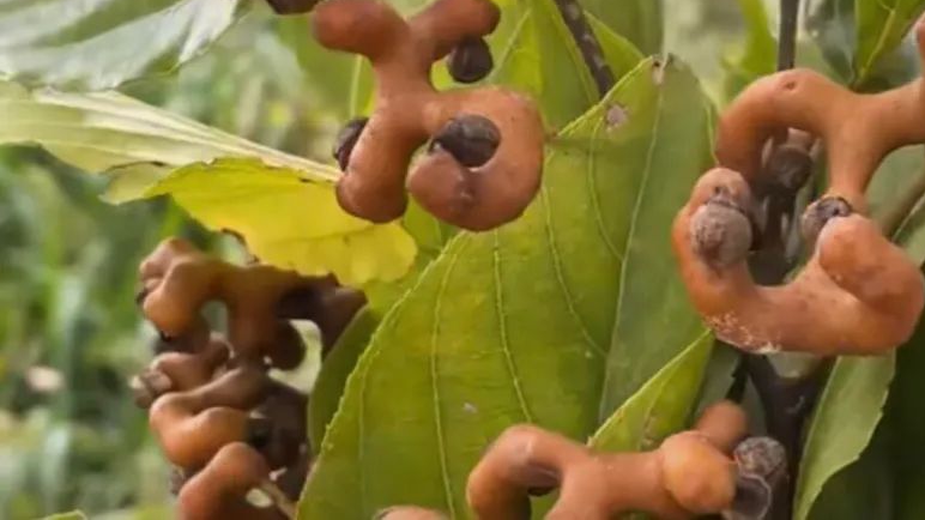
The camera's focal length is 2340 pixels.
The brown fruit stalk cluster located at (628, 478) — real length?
approx. 3.9 cm
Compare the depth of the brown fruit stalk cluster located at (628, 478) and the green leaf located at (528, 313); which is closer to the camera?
the brown fruit stalk cluster
